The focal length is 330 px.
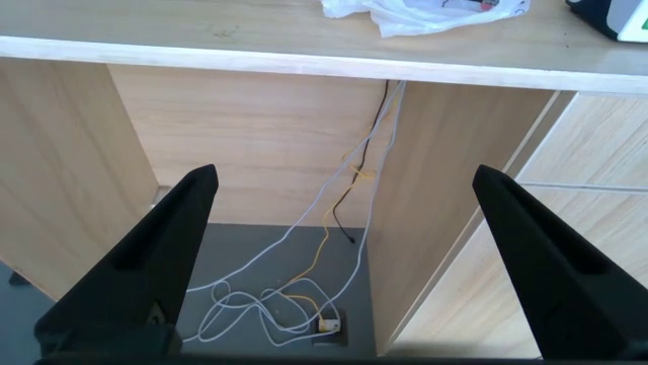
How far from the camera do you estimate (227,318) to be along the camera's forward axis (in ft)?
3.728

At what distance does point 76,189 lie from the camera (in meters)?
0.788

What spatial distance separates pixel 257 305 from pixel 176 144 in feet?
1.953

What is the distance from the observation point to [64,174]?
2.459 feet

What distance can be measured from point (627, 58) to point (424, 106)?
17.14 inches

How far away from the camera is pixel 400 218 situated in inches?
35.24

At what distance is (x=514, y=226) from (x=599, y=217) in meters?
0.451

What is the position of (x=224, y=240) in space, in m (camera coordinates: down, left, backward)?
(0.197, 0.384, -1.313)

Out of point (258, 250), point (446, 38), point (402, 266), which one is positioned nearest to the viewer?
point (446, 38)

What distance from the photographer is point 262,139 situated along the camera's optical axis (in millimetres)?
1045

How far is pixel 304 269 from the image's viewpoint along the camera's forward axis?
49.33 inches

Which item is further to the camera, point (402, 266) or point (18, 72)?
point (402, 266)

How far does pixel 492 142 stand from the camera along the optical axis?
0.468 meters

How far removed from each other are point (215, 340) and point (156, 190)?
539 mm

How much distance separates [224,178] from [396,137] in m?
0.605

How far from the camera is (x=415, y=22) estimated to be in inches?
11.36

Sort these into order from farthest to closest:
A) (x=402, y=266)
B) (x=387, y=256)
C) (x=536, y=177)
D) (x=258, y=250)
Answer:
(x=258, y=250), (x=387, y=256), (x=402, y=266), (x=536, y=177)

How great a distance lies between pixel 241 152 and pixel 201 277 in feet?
1.592

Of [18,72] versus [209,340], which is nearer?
[18,72]

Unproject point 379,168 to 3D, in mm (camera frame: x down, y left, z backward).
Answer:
(-69, -182, -1117)

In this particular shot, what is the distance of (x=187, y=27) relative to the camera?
30.1 centimetres

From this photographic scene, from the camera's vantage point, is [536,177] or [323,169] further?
[323,169]

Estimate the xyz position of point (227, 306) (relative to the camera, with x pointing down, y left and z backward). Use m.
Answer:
(0.398, 0.329, -1.160)
